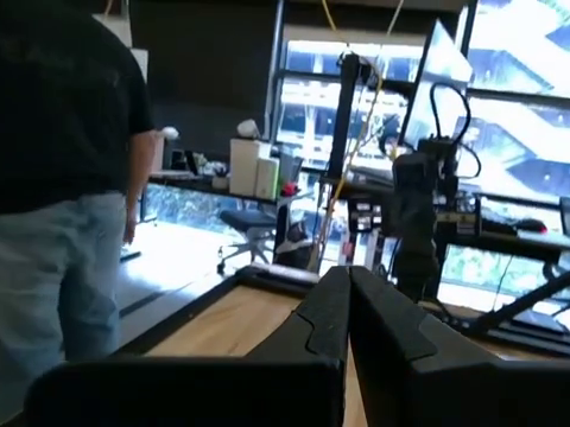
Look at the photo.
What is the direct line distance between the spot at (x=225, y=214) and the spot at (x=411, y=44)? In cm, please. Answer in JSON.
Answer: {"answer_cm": 172.0}
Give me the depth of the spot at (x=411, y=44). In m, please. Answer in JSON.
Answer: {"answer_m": 2.497}
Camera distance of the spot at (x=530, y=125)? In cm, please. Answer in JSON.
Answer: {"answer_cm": 238.7}
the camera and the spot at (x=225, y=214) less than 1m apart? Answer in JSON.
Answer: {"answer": false}
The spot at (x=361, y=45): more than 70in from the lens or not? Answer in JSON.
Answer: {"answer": true}
